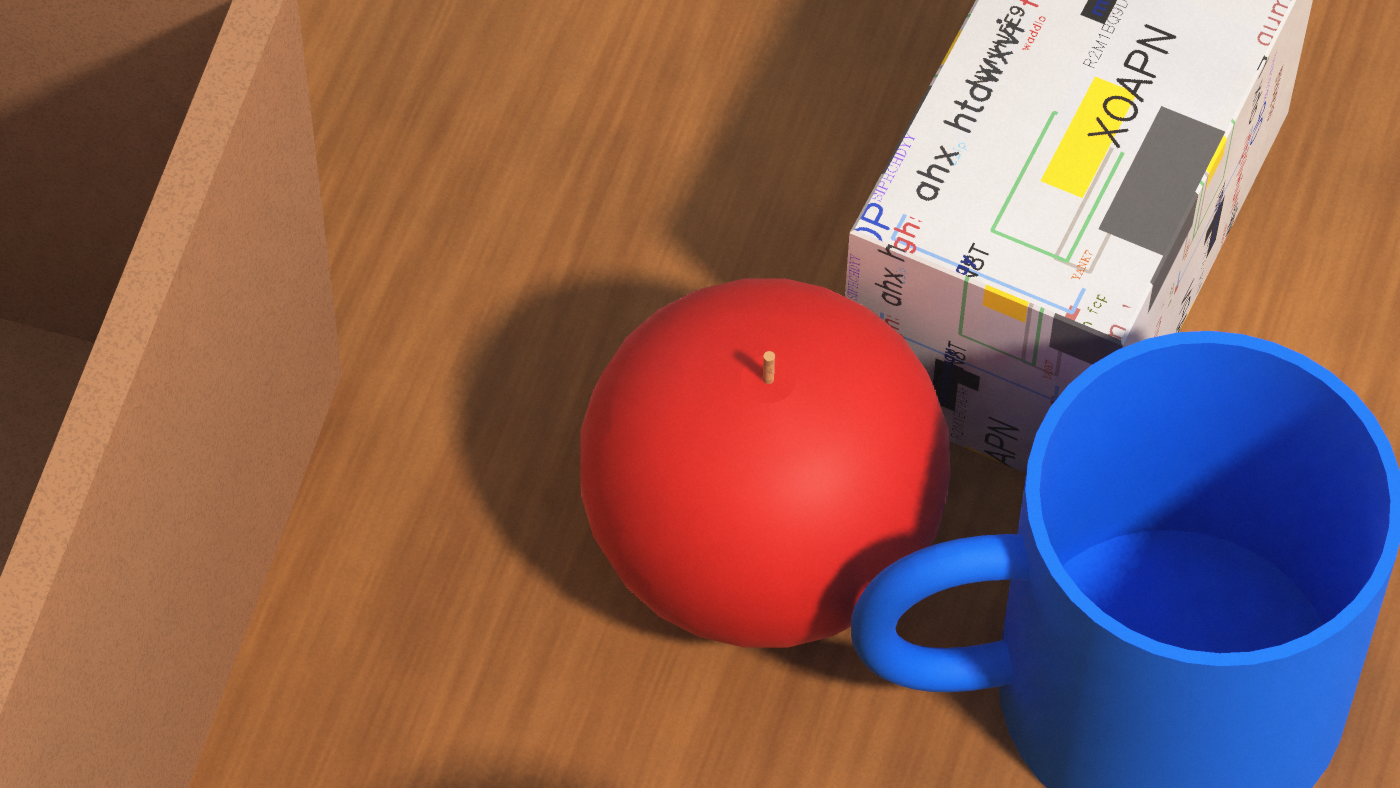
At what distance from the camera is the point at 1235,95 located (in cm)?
107.0

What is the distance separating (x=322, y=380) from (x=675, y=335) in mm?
101

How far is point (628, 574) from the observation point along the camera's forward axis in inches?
41.40

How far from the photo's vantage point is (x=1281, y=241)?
114.0cm

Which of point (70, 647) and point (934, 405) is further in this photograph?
point (934, 405)

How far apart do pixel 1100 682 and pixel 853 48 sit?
0.222 metres

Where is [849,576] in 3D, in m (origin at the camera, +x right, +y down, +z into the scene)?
(0.033, 0.040, 1.037)

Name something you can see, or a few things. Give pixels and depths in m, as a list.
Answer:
- box (1067,192): 1.057 m

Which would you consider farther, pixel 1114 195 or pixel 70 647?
pixel 1114 195

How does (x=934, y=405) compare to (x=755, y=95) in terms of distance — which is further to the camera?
(x=755, y=95)

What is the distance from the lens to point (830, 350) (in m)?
1.037

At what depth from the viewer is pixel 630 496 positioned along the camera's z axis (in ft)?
3.402

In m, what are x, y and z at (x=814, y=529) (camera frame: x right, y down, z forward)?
(0.025, 0.030, 1.027)

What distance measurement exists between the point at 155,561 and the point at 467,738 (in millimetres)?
119

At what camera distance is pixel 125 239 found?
3.512 feet

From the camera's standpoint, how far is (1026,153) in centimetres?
106.2

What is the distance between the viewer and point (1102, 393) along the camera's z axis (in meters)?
1.024

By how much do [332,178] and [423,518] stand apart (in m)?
0.096
